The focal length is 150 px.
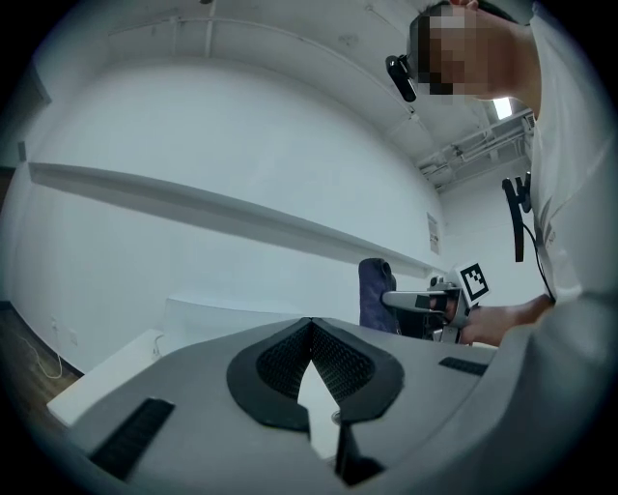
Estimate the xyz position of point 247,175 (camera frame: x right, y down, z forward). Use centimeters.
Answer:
(-34.8, -40.0, 73.3)

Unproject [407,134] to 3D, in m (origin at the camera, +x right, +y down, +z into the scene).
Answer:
(1.362, -1.555, 1.494)

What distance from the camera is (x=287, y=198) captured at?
81.8 centimetres

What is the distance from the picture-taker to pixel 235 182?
27.46 inches

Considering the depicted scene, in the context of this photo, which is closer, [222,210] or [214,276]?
[214,276]

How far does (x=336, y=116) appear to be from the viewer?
119.0 cm

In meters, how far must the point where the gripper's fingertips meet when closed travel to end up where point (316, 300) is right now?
0.93

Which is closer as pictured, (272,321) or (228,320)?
(228,320)

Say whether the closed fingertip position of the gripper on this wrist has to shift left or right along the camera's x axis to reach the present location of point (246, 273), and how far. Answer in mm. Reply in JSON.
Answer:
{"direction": "left", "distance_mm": 380}

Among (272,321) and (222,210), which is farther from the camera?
(222,210)

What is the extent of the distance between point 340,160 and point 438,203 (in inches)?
95.78

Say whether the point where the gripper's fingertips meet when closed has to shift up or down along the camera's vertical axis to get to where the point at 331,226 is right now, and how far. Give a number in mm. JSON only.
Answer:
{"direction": "up", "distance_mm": 182}

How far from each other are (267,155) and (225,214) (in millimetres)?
451

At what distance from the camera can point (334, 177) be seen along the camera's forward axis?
1.01m

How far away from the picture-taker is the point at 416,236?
1.45 meters

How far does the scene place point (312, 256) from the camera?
40.14 inches

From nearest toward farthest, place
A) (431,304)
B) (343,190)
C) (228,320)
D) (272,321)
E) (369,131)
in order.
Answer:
(431,304) < (228,320) < (272,321) < (343,190) < (369,131)

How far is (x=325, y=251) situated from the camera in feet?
3.52

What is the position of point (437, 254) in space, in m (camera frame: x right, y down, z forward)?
(1.887, 0.118, 1.738)

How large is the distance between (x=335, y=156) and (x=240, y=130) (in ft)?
2.39

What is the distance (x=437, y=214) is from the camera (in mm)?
1996

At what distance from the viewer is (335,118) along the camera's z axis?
1173mm

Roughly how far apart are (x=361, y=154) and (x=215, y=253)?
1478 millimetres

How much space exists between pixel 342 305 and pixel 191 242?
3.631 ft

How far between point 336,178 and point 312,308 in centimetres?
95.9

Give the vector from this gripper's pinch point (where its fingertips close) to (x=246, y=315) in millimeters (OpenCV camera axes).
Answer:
(-208, 166, 307)

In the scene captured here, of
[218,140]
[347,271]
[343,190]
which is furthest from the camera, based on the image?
[347,271]
